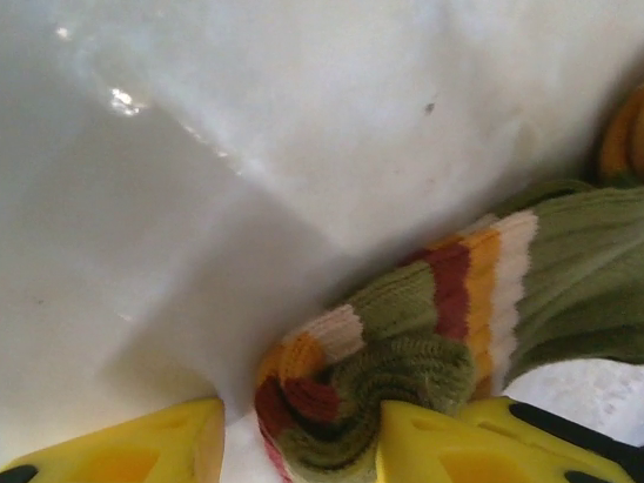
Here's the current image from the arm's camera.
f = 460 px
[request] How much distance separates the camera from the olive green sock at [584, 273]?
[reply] About 122mm
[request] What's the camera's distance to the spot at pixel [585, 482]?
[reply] About 63mm
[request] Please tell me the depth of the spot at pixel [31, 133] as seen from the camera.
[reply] About 49mm
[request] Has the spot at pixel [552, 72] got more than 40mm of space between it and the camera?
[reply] Yes
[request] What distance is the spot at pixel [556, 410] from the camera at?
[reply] About 268mm
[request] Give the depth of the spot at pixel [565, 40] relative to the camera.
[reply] About 98mm
